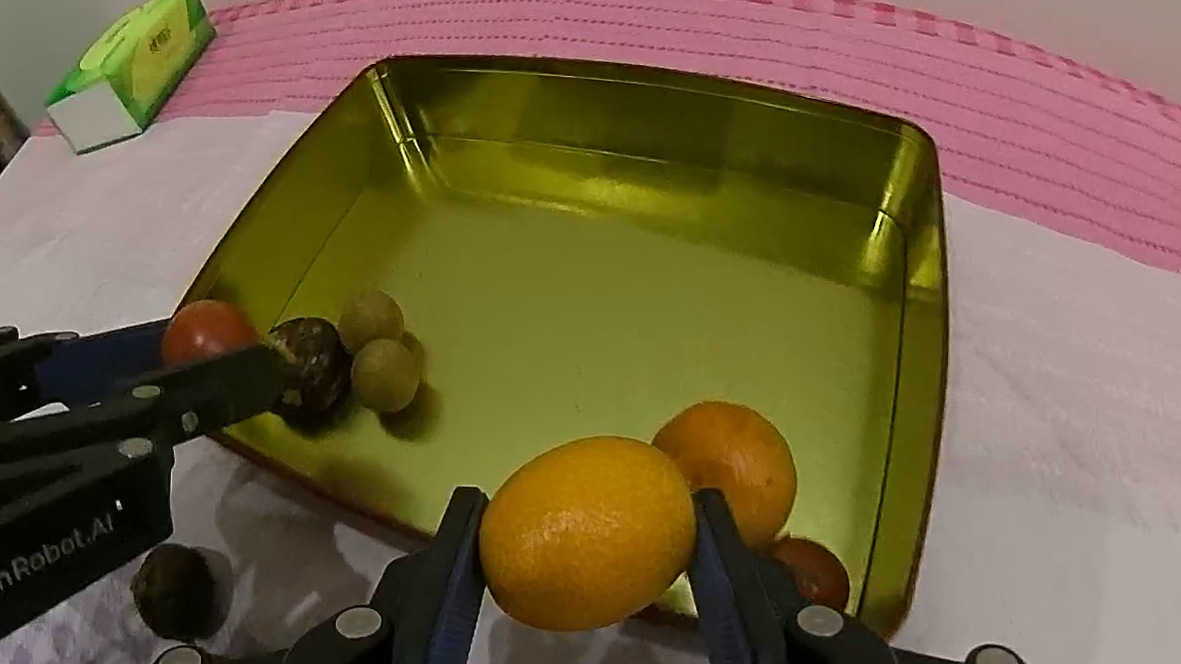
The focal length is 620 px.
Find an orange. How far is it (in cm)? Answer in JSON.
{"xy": [587, 533], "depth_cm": 9.8}
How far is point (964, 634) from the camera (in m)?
0.144
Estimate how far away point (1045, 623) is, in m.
0.139
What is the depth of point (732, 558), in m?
0.092
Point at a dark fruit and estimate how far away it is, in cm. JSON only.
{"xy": [176, 592], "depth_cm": 16.0}
